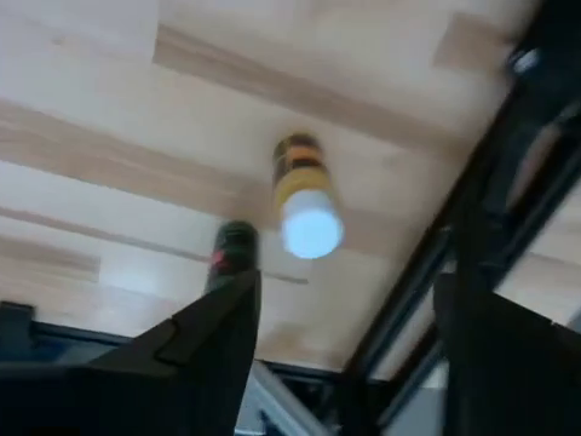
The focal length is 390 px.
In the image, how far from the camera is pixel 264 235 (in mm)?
303

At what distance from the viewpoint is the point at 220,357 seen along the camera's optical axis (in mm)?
75

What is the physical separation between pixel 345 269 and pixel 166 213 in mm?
145

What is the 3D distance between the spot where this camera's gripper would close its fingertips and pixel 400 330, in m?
0.246

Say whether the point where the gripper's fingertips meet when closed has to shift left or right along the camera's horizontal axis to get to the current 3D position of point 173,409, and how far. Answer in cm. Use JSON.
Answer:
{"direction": "left", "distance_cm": 3.4}

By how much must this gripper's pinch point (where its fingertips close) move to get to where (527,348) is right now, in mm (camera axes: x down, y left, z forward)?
(3, -23, -44)

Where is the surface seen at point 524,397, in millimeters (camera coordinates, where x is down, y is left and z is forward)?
(31, -41, 66)

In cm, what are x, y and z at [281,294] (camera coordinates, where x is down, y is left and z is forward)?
(6.5, 0.7, 33.5)

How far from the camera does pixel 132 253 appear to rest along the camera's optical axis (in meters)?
0.308

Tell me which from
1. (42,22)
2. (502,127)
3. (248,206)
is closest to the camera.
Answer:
(42,22)

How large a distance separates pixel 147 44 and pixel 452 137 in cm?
20.0

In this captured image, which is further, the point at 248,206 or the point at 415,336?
the point at 415,336

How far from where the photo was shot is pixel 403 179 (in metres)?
0.279

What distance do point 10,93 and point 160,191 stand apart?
10.1 centimetres

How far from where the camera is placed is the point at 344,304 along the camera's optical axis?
0.343m

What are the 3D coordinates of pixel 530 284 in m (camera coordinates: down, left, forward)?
(0.058, -0.212, 0.334)

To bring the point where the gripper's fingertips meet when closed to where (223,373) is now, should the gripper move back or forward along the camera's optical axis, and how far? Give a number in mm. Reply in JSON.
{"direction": "back", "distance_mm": 32}

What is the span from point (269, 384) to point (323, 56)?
27.6 cm

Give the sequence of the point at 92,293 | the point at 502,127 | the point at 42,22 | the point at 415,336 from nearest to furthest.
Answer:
1. the point at 42,22
2. the point at 502,127
3. the point at 92,293
4. the point at 415,336

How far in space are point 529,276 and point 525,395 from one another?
314 millimetres

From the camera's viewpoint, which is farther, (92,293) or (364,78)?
(92,293)

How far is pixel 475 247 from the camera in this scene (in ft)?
0.805

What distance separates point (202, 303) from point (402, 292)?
26.0cm

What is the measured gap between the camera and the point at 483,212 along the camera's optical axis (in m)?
0.246

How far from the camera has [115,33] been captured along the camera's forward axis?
0.747ft

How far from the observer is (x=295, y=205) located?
19.0 cm

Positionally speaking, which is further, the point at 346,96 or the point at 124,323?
the point at 124,323
